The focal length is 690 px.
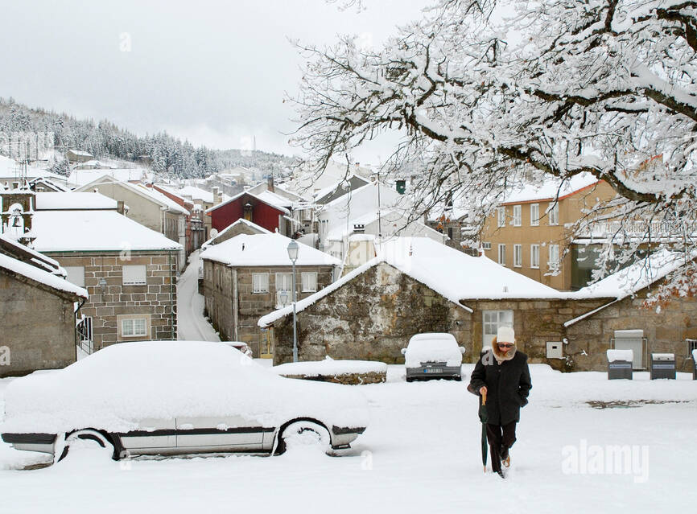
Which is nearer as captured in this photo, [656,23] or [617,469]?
[617,469]

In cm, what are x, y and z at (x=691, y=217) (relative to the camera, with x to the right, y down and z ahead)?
(669, -76, 1329)

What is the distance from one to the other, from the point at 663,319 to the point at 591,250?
20216mm

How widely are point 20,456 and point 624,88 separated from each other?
1007cm

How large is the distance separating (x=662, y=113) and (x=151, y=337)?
32501 mm

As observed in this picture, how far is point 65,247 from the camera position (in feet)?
122

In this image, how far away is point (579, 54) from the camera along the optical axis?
36.1ft

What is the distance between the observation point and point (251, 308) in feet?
137

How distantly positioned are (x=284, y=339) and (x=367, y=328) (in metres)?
2.84

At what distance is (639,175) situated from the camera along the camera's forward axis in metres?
12.1

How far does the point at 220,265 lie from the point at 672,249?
36.5 meters

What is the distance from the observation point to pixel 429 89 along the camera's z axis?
36.0 feet

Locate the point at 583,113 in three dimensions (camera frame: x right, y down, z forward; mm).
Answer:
(4173, -2538, 12272)

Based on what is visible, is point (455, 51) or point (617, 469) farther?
point (455, 51)

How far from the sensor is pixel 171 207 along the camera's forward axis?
72.8 meters

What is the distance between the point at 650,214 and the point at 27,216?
2431cm

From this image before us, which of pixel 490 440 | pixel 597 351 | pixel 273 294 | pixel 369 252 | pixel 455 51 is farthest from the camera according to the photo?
pixel 273 294

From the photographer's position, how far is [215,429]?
8.00 metres

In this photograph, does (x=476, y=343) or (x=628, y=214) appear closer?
(x=628, y=214)

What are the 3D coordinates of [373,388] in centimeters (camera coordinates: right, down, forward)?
(58, 306, 1591)

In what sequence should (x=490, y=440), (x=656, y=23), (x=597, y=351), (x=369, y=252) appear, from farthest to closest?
(x=369, y=252), (x=597, y=351), (x=656, y=23), (x=490, y=440)

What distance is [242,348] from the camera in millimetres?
15758

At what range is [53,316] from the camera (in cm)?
1729
